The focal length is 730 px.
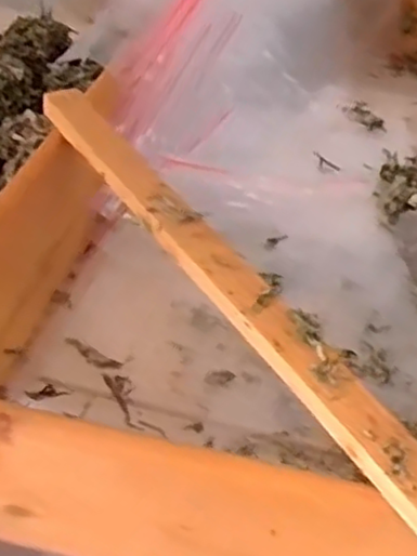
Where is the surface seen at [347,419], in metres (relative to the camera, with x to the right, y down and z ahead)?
(0.046, 0.046, 0.233)

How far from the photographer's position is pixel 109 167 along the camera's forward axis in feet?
1.09

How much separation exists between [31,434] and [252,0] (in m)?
0.34

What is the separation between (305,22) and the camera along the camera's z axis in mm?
509

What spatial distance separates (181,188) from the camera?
1.371ft

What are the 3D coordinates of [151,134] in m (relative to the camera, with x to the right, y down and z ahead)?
(-0.031, -0.081, 0.425)

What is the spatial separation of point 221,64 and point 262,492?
299 mm

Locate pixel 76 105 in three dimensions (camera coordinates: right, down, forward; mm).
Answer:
(-63, -83, 368)

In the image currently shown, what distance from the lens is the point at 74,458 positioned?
9.81 inches

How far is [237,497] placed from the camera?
9.39 inches

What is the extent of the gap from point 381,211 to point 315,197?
0.141 ft

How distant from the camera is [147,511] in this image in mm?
260

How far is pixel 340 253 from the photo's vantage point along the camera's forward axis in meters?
0.43

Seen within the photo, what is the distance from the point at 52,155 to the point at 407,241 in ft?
0.70

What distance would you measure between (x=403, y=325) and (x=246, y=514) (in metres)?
0.18

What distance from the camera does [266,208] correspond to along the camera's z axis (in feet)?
1.43

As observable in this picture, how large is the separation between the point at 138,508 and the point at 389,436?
95 mm

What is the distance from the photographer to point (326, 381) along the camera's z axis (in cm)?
24.2
